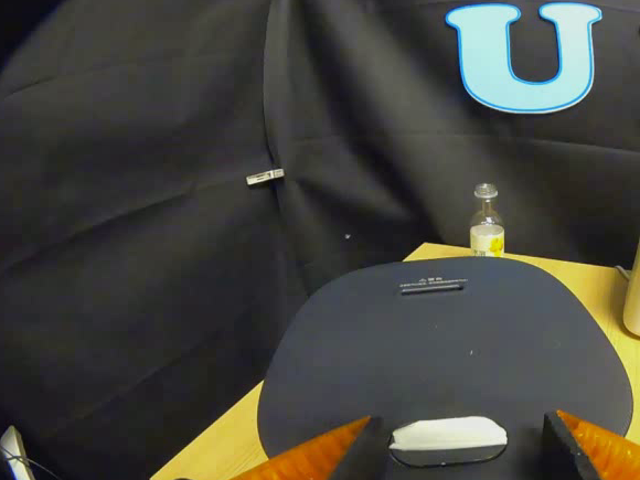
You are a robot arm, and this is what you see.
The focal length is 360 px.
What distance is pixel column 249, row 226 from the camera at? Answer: Approx. 916 millimeters.
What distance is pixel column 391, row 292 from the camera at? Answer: Approx. 251 millimeters.
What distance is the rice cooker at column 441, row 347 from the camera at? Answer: Approx. 185 millimeters.
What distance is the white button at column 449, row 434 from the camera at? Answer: Approx. 124 millimeters.
